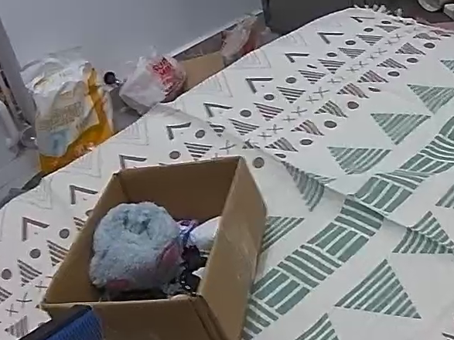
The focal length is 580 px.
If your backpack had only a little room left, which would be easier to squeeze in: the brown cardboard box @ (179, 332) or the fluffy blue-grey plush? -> the fluffy blue-grey plush
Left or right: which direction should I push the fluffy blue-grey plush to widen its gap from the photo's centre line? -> left
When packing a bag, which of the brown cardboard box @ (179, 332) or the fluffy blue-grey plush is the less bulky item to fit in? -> the fluffy blue-grey plush
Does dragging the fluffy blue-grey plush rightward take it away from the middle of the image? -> no
